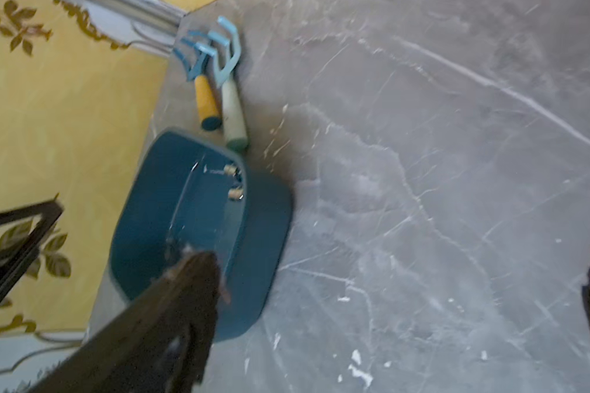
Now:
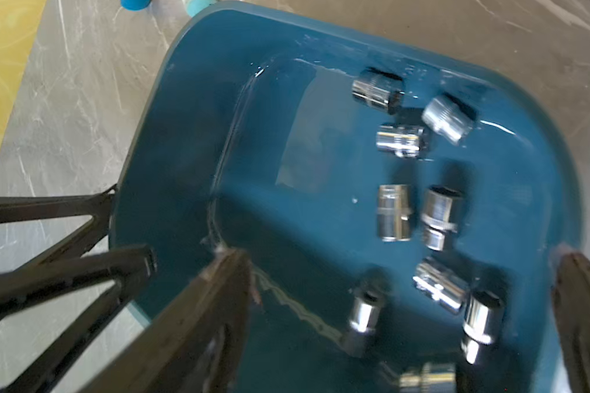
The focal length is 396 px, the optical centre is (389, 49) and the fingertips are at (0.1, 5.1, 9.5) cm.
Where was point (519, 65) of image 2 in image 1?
[460, 118]
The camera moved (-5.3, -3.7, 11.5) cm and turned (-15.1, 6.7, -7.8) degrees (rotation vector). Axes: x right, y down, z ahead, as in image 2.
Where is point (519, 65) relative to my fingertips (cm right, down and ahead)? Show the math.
In image 1: (460, 118)
Lens distortion: small
Corrected for the turn = (460, 118) rotated by (15.1, -6.7, 7.8) degrees = (410, 18)
Parallax in x = 410 - 519 = -109 px
Pixels from centre = 410 - 389 = 21 px
Depth = (focal length * move right - pixels from centre * move ahead) / parallax = (396 * (-5.3) - 21 * 11.5) / (-109) = (-2098.8 - 241.5) / (-109) = -2340.3 / (-109) = 21.5 cm
Right of the camera = (x - centre x) * depth / focal length = (519 - 389) * 21.5 / 396 = 7.1 cm
Down from the camera = (y - centre y) * depth / focal length = (65 - 49) * 21.5 / 396 = 0.9 cm
From the fingertips = (right, down, depth) - fingertips = (7.1, 0.9, 21.5) - (0.1, 5.1, 9.5) = (7.0, -4.2, 12.0) cm
Would the fingertips close on that exact spot? no
